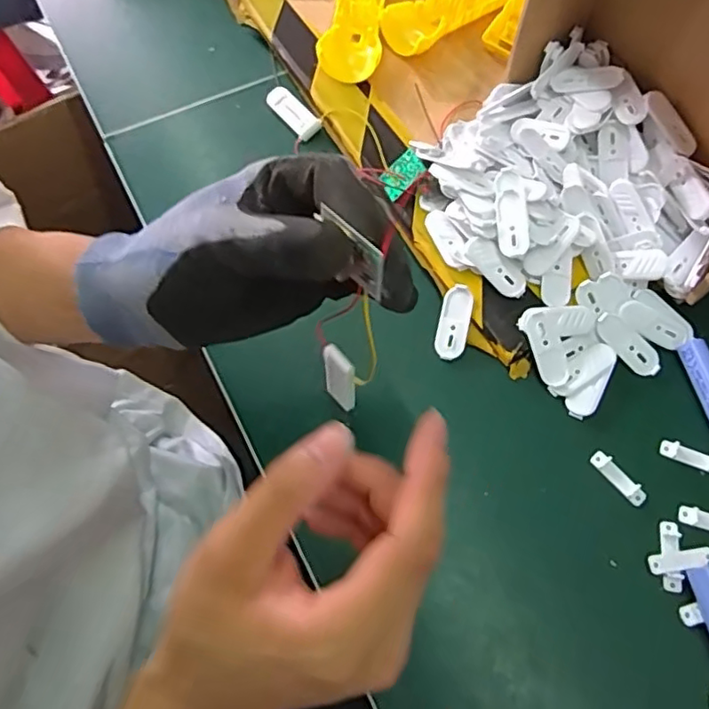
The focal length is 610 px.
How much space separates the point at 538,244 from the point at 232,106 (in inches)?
11.59

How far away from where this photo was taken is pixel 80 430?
14.06 inches

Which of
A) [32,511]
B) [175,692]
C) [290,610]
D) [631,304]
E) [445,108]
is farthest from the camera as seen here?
[445,108]

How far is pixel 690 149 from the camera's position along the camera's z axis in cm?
37.7

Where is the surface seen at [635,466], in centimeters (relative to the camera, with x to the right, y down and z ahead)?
(17.0, 6.7, 35.7)

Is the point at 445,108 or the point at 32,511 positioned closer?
the point at 32,511

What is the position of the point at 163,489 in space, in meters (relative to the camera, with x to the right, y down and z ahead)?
(-0.134, 0.094, 0.460)

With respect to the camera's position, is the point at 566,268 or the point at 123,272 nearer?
the point at 123,272

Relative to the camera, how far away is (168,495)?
459 millimetres

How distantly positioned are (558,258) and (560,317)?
4.2cm

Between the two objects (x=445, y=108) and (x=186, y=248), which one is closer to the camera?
(x=186, y=248)

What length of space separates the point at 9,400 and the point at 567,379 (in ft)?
1.008

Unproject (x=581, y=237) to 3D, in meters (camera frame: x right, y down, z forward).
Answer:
(0.154, -0.079, 0.393)

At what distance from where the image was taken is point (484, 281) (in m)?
0.403

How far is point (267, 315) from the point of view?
29.8cm

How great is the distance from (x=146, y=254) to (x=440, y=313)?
0.206 meters

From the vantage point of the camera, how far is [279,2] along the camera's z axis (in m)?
0.555

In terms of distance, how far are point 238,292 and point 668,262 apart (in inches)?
10.79

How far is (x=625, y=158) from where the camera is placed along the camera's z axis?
39.2 cm

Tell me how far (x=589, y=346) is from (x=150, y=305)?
26.7 cm

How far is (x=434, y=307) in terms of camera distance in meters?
0.411

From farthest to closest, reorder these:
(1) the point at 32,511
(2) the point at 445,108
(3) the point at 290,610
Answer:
(2) the point at 445,108
(1) the point at 32,511
(3) the point at 290,610

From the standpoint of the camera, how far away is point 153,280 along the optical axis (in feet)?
0.843
